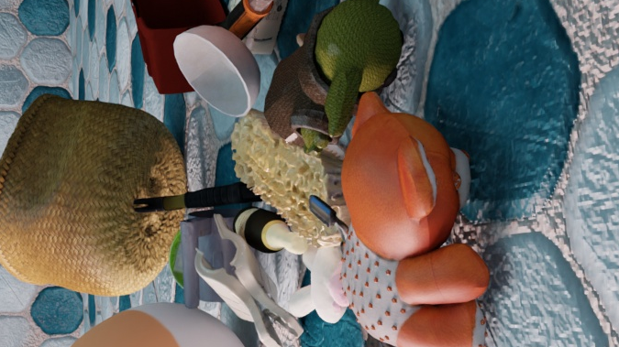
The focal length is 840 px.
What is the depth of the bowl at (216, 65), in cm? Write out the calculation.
Edges: (179, 34), (252, 107)
Actual size across the line of sight ≈ 10.8 cm
Size in the image = sqrt((252 - 179)^2 + (107 - 34)^2) = 103 px
Distance = focal length * actual size / size in the image = 840 * 10.8 / 103 = 88.1 cm
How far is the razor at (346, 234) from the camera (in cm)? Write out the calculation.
Edges: (312, 194), (341, 306)
Actual size across the line of sight ≈ 9.6 cm
Size in the image = sqrt((341 - 312)^2 + (306 - 194)^2) = 116 px
Distance = focal length * actual size / size in the image = 840 * 9.6 / 116 = 69.5 cm
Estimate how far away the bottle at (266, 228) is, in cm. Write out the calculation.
Edges: (246, 208), (299, 255)
Actual size across the line of sight ≈ 7.5 cm
Size in the image = sqrt((299 - 246)^2 + (255 - 208)^2) = 71 px
Distance = focal length * actual size / size in the image = 840 * 7.5 / 71 = 88.7 cm
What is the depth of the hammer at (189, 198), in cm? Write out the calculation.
Edges: (132, 206), (252, 191)
Actual size across the line of sight ≈ 15.7 cm
Size in the image = sqrt((252 - 132)^2 + (206 - 191)^2) = 121 px
Distance = focal length * actual size / size in the image = 840 * 15.7 / 121 = 109.0 cm
